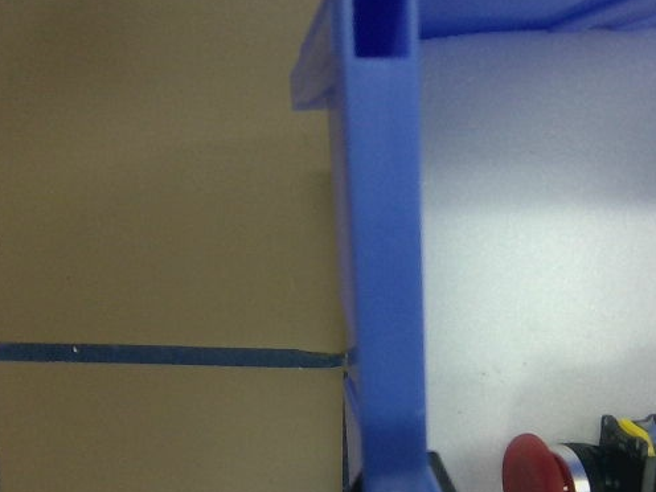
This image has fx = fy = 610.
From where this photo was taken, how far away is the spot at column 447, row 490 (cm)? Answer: Looks like 13.1 cm.
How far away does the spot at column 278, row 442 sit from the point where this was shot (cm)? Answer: I'd say 32.6 cm.
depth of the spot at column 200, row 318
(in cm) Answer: Depth: 31.9 cm.
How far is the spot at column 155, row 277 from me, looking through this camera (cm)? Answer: 31.7 cm from the camera.
